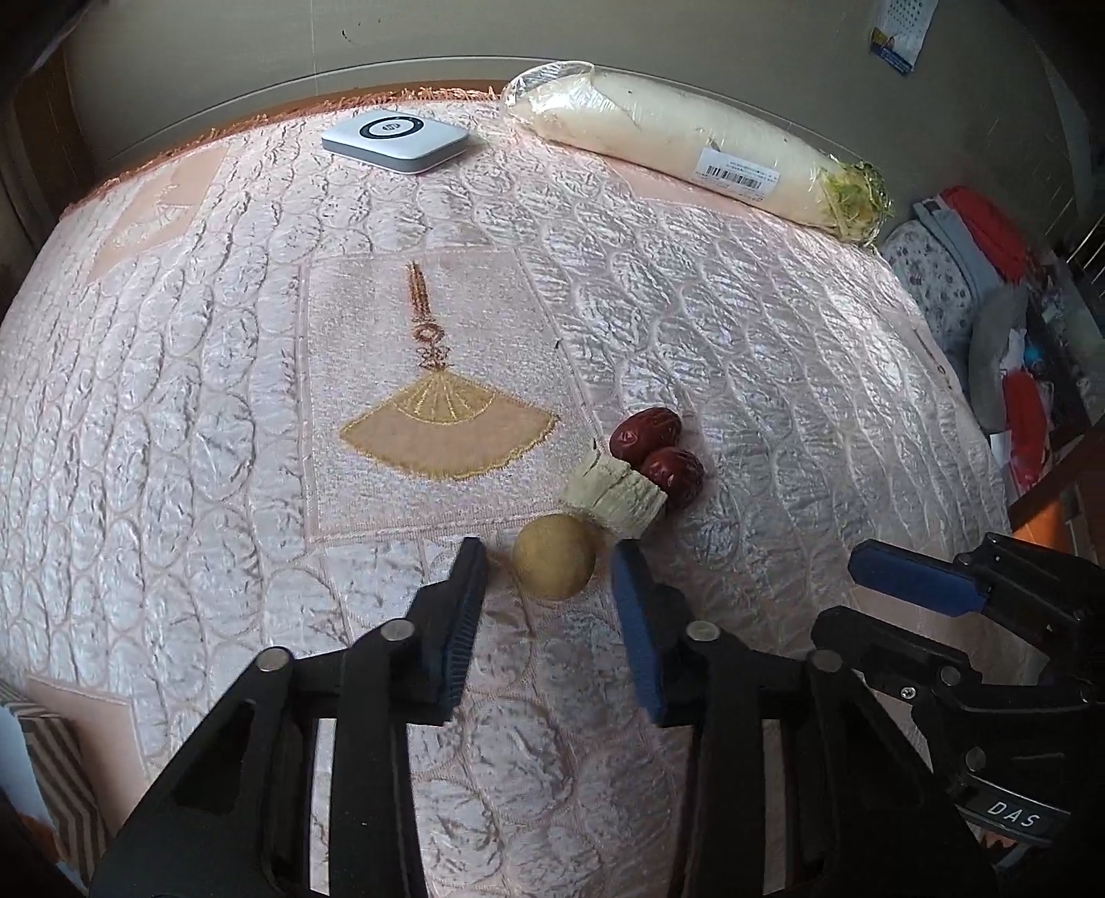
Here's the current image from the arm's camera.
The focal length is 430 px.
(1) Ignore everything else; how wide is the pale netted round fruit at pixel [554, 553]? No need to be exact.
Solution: 2 centimeters
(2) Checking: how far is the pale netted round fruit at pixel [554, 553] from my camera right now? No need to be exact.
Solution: 11 centimeters
